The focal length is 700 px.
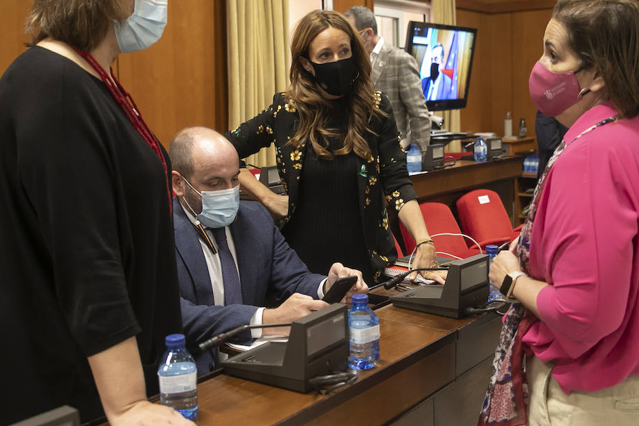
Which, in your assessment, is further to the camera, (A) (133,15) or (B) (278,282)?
(B) (278,282)

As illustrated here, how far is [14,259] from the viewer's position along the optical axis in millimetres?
1098

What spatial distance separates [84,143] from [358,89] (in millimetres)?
1412

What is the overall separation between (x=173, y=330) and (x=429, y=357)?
64 centimetres

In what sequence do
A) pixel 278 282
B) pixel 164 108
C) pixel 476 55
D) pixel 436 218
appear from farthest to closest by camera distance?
pixel 476 55
pixel 164 108
pixel 436 218
pixel 278 282

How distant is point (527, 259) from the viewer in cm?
141

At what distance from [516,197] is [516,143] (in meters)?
1.16

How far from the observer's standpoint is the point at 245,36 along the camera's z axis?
198 inches

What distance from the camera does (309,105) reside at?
7.58 ft

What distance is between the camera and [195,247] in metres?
1.87

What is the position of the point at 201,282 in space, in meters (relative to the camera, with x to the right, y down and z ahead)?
(-0.31, 0.18, 1.87)

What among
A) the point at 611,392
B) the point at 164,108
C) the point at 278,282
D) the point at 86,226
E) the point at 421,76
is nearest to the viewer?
the point at 86,226

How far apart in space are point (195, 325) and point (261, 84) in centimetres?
366

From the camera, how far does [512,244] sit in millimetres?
1580

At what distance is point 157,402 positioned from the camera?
4.36 ft

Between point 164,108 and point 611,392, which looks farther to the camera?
point 164,108

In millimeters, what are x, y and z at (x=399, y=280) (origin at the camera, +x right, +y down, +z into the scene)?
(236, 197, 2076)

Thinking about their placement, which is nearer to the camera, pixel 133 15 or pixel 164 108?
pixel 133 15

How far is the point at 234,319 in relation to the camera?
1.70 m

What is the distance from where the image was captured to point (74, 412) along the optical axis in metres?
0.99

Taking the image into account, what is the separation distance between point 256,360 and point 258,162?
3867 mm

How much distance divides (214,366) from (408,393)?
48 cm

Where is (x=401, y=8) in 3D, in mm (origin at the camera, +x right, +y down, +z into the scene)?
(812, -2033, 6909)
